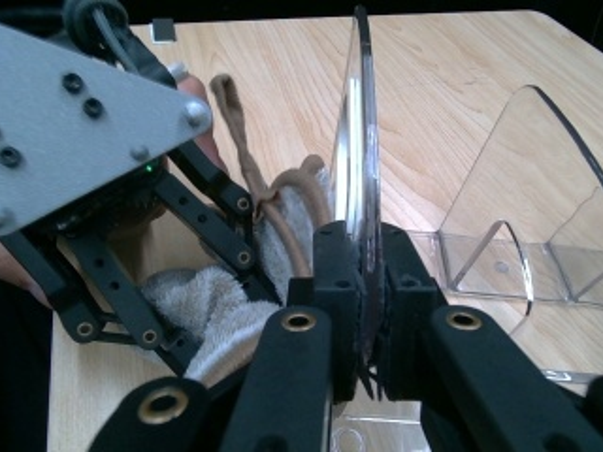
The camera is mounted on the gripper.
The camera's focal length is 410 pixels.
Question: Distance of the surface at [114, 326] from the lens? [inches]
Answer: Around 6.7 inches

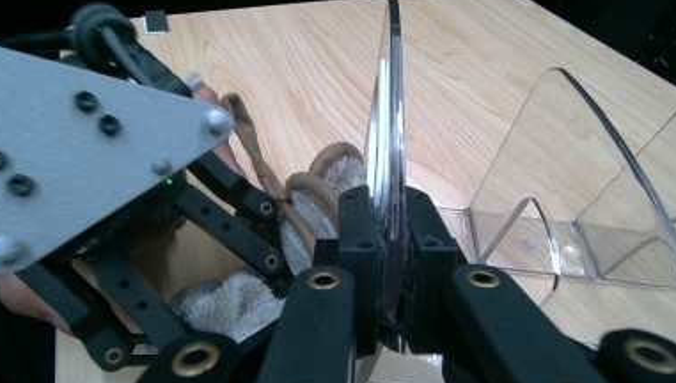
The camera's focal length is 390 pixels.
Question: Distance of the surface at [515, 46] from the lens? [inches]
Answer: Around 17.9 inches

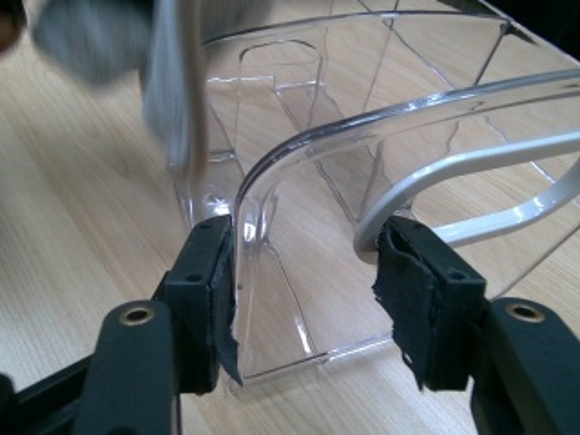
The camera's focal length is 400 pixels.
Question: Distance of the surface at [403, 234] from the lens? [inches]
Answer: Around 3.6 inches

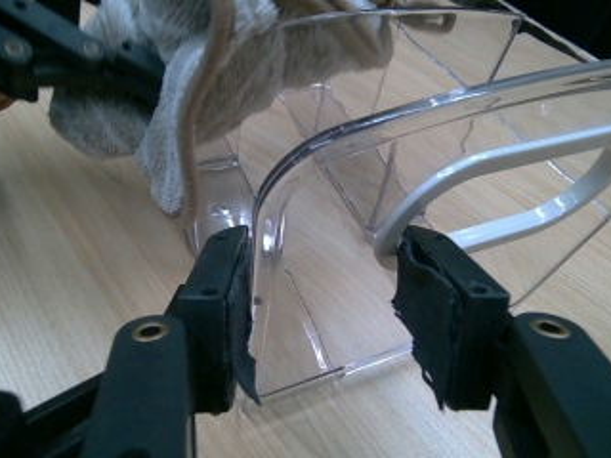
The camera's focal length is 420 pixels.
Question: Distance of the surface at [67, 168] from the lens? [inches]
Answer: Around 10.1 inches

